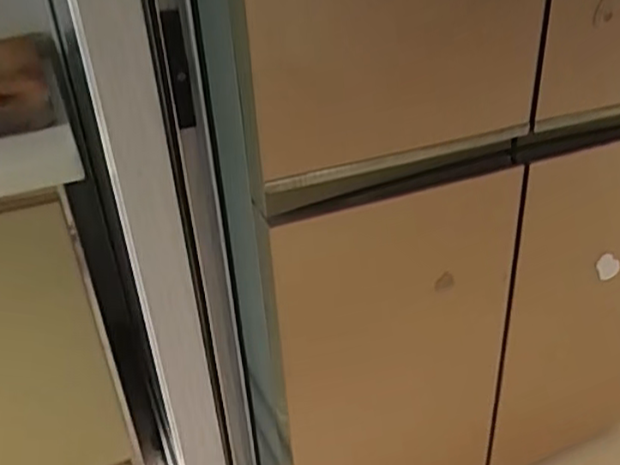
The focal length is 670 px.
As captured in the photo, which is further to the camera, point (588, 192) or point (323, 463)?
point (323, 463)

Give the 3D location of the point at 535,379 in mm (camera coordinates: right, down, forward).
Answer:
(454, 297, 1310)

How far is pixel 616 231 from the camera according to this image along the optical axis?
1118 millimetres

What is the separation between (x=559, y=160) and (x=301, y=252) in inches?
16.39

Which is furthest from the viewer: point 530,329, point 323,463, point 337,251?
point 323,463

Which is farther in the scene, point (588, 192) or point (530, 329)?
point (530, 329)

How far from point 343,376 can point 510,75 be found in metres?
0.652

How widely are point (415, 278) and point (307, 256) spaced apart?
0.612ft

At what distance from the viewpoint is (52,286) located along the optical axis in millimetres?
1383

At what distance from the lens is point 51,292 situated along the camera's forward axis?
1.394m

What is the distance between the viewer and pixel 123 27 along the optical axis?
0.523 m

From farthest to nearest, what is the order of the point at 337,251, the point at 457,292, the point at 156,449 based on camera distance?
the point at 156,449 > the point at 457,292 > the point at 337,251

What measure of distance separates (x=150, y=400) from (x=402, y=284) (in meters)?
0.799

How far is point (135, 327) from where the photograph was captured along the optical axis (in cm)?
153.0

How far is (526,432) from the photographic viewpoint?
139.3 centimetres

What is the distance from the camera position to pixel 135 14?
0.523 m

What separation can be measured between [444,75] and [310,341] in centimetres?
57.8

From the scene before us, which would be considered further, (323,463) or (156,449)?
(156,449)

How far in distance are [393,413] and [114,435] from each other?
25.95 inches

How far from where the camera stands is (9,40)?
1146 millimetres

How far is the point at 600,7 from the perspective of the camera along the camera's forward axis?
0.903 m

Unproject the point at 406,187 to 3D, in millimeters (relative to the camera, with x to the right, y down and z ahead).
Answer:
(137, -63, 929)

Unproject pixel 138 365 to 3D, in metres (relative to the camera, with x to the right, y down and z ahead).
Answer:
(-0.392, 0.307, 1.570)
